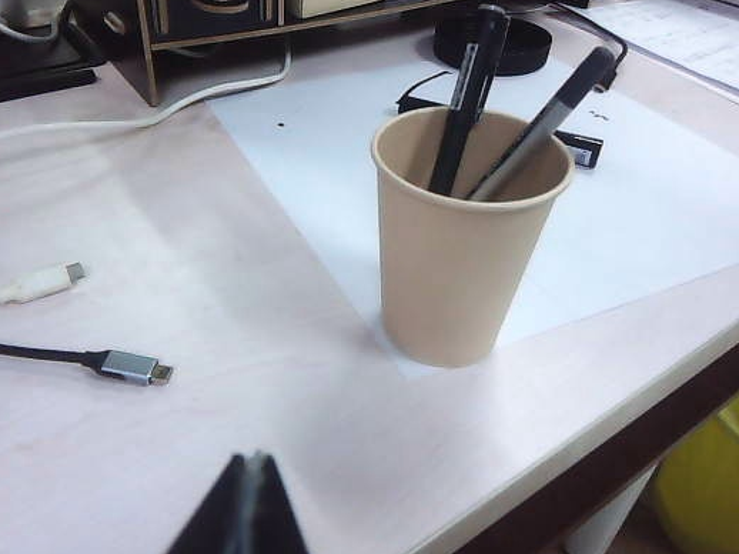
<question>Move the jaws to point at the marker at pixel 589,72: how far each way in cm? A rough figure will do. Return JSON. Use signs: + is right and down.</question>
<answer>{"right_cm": 11, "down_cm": -1}</answer>
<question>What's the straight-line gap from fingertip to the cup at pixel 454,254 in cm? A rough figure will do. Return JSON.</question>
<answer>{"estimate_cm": 15}</answer>
